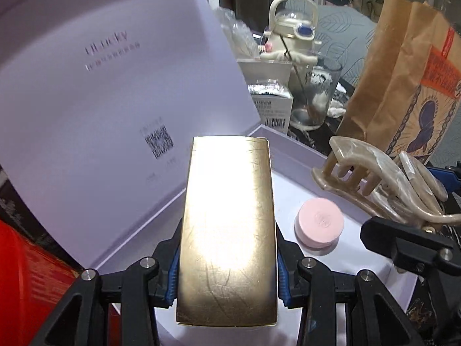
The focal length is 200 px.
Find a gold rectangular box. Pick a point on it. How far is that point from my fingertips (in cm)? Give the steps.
Where the fingertips would meet: pixel (225, 224), depth ≈ 13.1 cm
Gold rectangular box: pixel (227, 264), depth ≈ 8.1 cm
Ahead = object depth - fingertip depth = 8.1 - 13.1 = -5.0 cm
Right of the fingertips ≈ 0.1 cm
Down from the fingertips ≈ 0.5 cm
Total distance = √(ahead² + right² + down²) = √((-5.0)² + 0.1² + 0.5²) = 5.0 cm
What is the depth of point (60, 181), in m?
0.103
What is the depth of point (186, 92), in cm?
15.5
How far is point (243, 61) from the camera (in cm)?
22.5
